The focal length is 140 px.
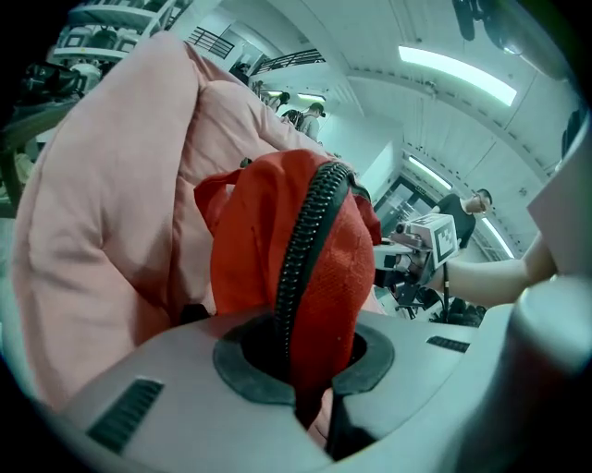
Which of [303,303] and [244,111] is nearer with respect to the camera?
[303,303]

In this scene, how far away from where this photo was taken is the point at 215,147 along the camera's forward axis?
7.30 inches

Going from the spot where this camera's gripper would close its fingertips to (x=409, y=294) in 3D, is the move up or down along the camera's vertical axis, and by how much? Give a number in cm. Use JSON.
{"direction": "down", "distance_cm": 4.8}

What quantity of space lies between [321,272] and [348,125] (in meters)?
4.143

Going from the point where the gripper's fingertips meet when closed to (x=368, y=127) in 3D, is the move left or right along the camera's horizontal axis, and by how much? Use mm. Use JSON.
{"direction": "right", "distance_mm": 1681}

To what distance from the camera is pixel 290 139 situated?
0.271 metres

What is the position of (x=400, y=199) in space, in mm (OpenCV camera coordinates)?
(3706, -1295, 4270)

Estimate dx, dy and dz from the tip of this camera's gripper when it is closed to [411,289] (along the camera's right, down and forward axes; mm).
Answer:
(183, 38, 78)

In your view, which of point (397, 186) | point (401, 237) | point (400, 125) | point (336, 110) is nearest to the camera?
point (401, 237)

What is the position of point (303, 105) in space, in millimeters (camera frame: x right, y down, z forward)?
(192, -3824, 3253)

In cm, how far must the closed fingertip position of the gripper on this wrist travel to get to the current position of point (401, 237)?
20.3

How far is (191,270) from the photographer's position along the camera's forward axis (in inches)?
7.64

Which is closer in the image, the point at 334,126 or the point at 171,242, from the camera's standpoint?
the point at 171,242

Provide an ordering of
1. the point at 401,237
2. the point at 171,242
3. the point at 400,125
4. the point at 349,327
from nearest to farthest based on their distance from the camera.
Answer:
the point at 349,327 → the point at 171,242 → the point at 401,237 → the point at 400,125

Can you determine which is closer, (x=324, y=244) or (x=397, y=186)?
(x=324, y=244)

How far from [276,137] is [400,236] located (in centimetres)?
30.0

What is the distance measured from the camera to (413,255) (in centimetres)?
17.4

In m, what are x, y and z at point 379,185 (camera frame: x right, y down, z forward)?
(2.552, -1.554, 3.849)

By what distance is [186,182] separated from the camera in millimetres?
183

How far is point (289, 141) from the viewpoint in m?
0.269

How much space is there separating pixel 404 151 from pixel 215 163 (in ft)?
14.670

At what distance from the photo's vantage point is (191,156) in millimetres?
174

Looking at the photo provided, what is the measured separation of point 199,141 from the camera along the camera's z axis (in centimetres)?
17.0

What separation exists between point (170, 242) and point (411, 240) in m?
0.365

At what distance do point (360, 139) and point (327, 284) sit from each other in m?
3.857

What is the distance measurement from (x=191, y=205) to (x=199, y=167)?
2.47 inches

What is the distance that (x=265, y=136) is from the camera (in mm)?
231
